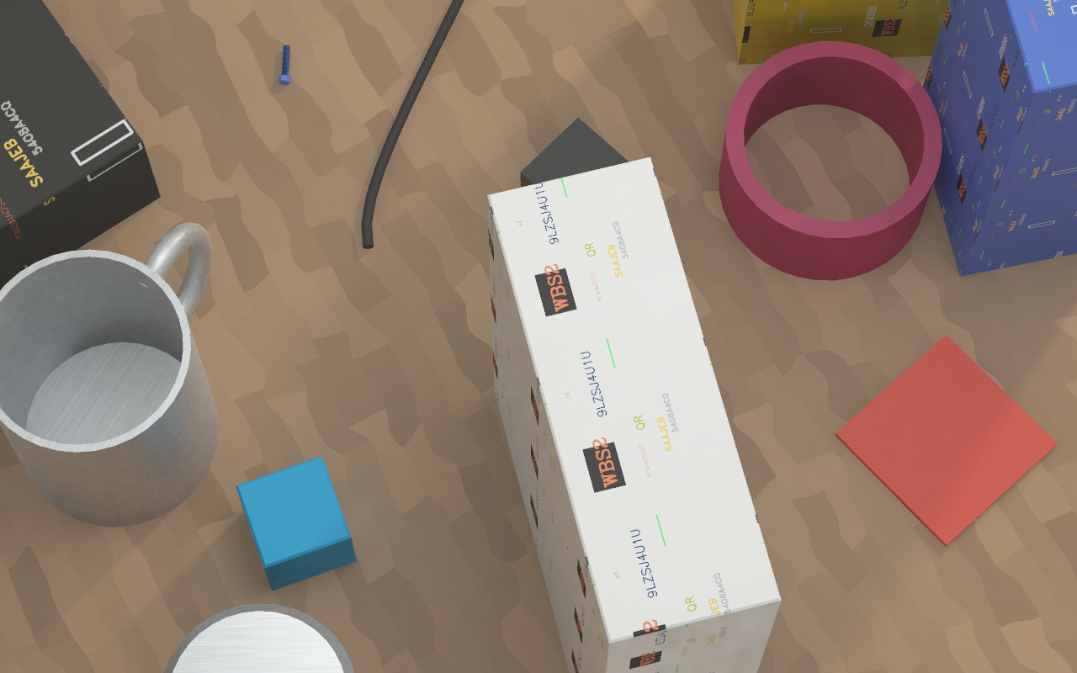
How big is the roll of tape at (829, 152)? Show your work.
Real span ≈ 10.2 cm
Edge pixels: (789, 273), (865, 46)
Span in pixels = √((865 - 789)² + (273 - 46)²) = 239 px
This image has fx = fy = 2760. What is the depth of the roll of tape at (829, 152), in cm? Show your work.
Distance from the camera = focal length · real span / span in pixels = 2760 · 10.2 / 239 = 117.8 cm
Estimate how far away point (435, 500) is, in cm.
115.4
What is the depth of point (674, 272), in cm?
96.2
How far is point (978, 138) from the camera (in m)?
1.110
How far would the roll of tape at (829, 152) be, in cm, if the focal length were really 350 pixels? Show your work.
Distance from the camera = focal length · real span / span in pixels = 350 · 10.2 / 239 = 14.9 cm
